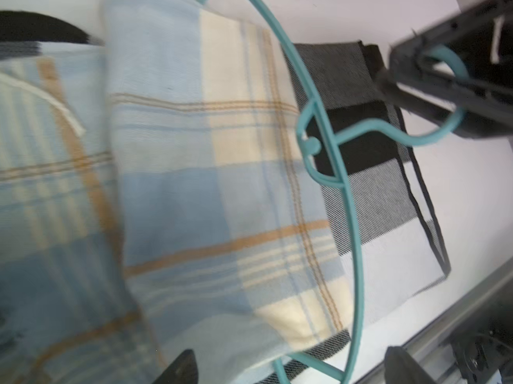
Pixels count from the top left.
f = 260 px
The along-axis distance from the fingertips to the pale plaid cloth seen at 60,340 works out to four centimetres.
The lateral shift required before the jaws line up with the pale plaid cloth seen at 60,340 is fourteen centimetres to the left.
